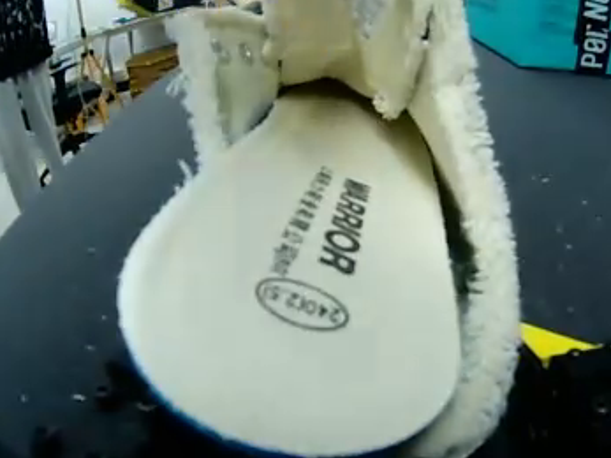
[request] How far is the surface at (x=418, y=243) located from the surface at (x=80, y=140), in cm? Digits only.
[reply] 271.1
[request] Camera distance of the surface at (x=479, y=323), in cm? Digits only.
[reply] 7.3
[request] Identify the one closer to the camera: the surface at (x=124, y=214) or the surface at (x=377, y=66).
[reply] surface at (x=377, y=66)
